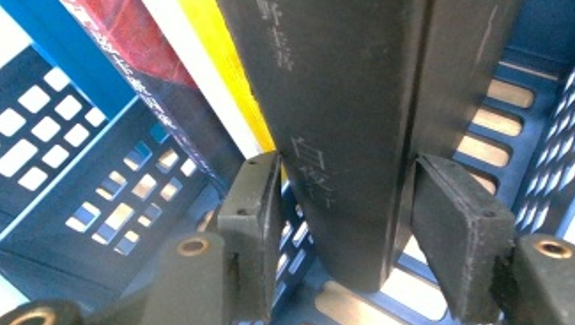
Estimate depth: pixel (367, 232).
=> 117mm.
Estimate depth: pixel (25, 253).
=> 158mm.
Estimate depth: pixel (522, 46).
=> 239mm.
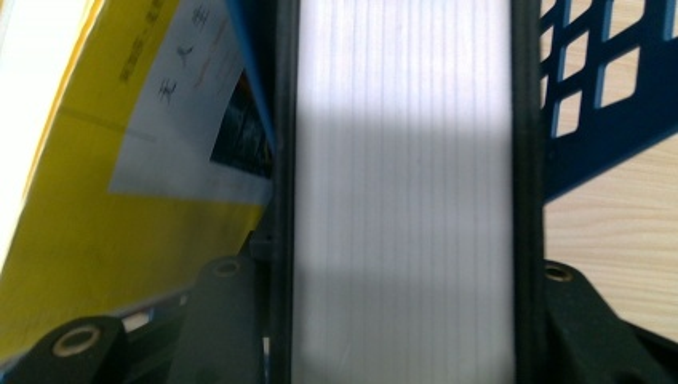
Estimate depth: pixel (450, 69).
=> 61mm.
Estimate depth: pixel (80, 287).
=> 90mm.
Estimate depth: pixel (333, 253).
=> 62mm.
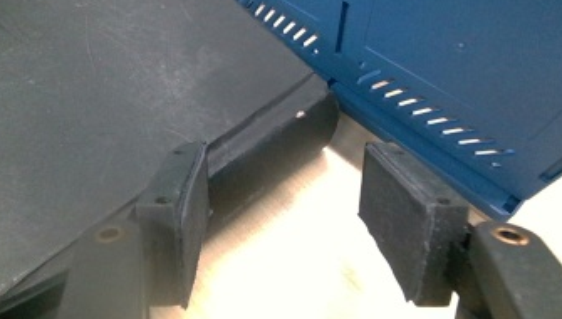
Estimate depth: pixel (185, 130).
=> 99mm.
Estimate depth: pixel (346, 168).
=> 150mm.
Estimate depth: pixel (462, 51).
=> 111mm.
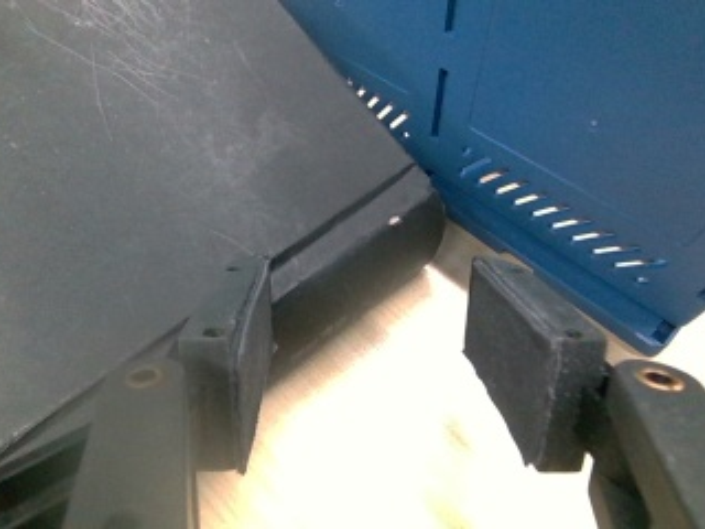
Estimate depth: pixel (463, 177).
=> 154mm.
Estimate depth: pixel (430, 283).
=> 151mm.
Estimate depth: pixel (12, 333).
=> 87mm.
